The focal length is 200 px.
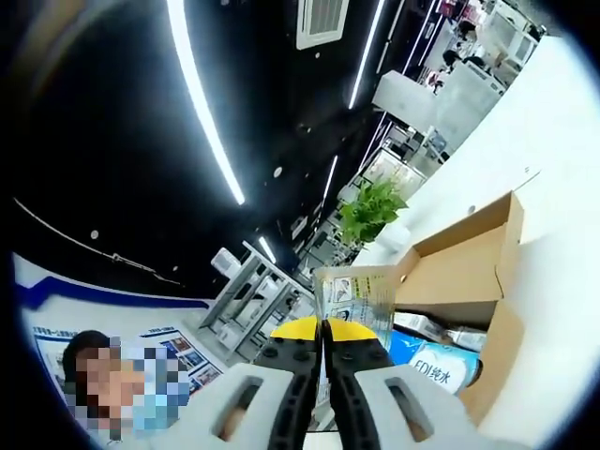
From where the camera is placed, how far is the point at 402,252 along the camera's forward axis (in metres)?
0.649

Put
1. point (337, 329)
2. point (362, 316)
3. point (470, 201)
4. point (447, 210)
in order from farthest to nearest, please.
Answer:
1. point (447, 210)
2. point (470, 201)
3. point (362, 316)
4. point (337, 329)

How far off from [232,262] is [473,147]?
92.43 inches

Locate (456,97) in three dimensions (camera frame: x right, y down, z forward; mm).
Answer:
(675, -631, 609)

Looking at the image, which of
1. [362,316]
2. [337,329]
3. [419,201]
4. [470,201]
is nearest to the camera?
[337,329]

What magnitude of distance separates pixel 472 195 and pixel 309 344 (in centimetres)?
49.9

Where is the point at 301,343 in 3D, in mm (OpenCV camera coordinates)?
(-6, 49, 74)

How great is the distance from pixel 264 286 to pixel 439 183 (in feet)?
7.066

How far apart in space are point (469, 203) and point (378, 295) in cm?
41.9

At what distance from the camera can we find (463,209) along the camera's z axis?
383 millimetres

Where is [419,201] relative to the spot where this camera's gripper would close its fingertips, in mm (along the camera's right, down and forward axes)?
(477, -187, 708)

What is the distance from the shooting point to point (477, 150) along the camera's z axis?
1.479 feet

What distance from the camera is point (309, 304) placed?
7.478ft

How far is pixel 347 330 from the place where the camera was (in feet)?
0.263

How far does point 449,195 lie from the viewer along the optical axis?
0.517 m

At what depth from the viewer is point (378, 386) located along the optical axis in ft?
0.152

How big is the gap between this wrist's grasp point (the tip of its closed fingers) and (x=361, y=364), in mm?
69

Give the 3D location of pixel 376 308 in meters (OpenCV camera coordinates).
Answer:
(0.041, 0.054, 0.123)

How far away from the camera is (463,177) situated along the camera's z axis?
0.467 metres

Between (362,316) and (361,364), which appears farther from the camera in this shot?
(362,316)

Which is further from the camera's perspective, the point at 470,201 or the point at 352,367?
the point at 470,201

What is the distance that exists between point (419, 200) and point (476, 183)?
1.627ft

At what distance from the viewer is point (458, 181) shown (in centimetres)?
49.0

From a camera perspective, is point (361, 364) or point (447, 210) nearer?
point (361, 364)

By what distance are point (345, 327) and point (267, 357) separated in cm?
3.8

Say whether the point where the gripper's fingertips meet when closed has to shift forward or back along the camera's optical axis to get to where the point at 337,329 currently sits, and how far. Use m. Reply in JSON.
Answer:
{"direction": "back", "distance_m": 0.046}
